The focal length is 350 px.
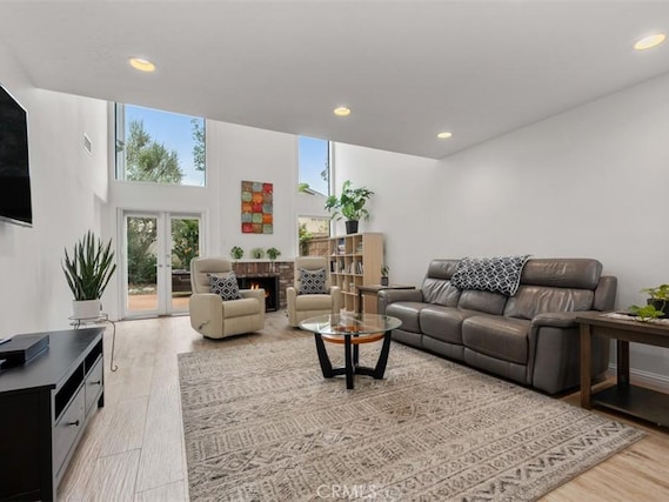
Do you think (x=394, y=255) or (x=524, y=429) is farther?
(x=394, y=255)

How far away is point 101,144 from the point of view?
5.36 m

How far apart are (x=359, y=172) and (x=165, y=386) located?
16.4 ft

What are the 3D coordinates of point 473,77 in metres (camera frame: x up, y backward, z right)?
(1.31, -2.55, 1.05)

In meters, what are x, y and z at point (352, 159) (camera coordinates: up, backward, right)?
(1.83, -6.88, 0.37)

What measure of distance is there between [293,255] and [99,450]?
5.41 m

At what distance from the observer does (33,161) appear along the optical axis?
2.52m

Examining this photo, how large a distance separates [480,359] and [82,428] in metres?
2.74

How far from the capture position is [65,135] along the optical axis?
3368mm

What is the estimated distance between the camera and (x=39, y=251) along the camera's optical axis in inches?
104

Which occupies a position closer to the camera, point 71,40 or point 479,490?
point 479,490

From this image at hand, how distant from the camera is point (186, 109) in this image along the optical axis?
314 centimetres

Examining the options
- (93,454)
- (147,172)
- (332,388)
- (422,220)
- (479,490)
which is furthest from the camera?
(147,172)

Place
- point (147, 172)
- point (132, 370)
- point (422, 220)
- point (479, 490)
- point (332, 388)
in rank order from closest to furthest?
point (479, 490) → point (332, 388) → point (132, 370) → point (422, 220) → point (147, 172)

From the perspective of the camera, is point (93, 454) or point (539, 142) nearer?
point (93, 454)

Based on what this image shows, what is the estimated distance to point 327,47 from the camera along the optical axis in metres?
2.20

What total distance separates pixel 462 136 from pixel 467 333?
89.2 inches

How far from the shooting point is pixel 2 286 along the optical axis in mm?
2073

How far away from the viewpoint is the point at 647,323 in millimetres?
1969

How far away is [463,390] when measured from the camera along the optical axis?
2.53 metres

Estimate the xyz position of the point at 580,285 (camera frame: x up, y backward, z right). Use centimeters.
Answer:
(-29, -282, 208)

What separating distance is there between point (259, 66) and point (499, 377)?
3.03 m

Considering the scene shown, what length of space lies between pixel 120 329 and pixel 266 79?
4281 millimetres
